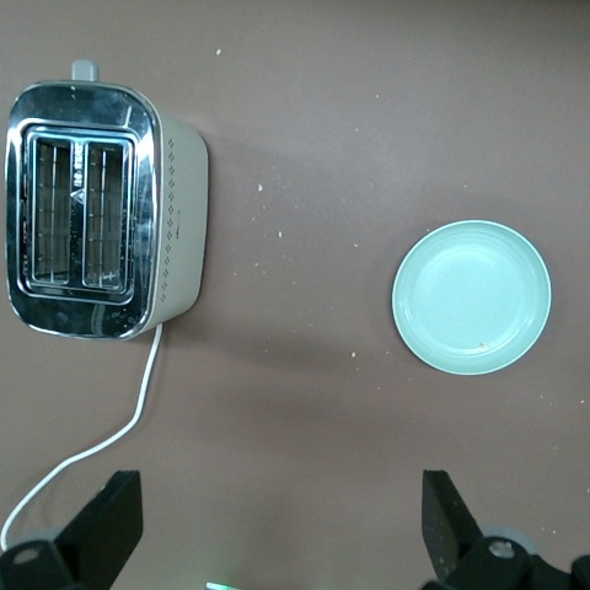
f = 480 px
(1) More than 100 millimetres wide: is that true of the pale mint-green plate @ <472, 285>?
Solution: yes
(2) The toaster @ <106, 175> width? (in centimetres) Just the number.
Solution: 21.3
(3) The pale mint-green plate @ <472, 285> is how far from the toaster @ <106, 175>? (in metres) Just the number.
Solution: 0.446
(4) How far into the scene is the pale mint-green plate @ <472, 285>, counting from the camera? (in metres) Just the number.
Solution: 0.612
